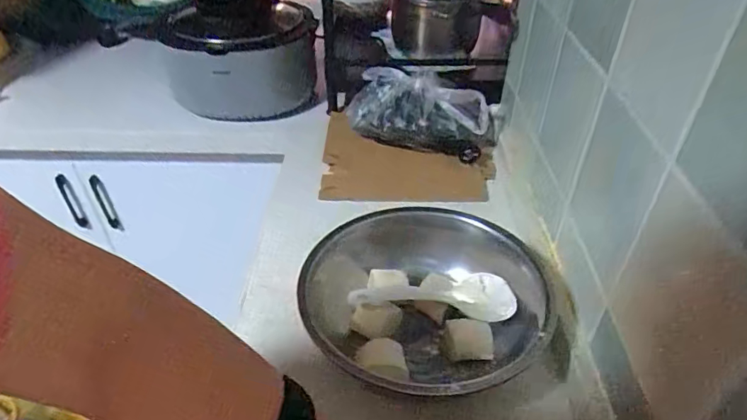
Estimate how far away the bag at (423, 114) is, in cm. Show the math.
Edges: (350, 100), (498, 134)
Real size ≈ 26.3 cm
Size in the image = √((498 − 350)² + (134 − 100)²) = 152 px
Focal length ≈ 490 px
Depth = focal length × real size / size in the image = 490 × 26.3 / 152 = 84.8 cm
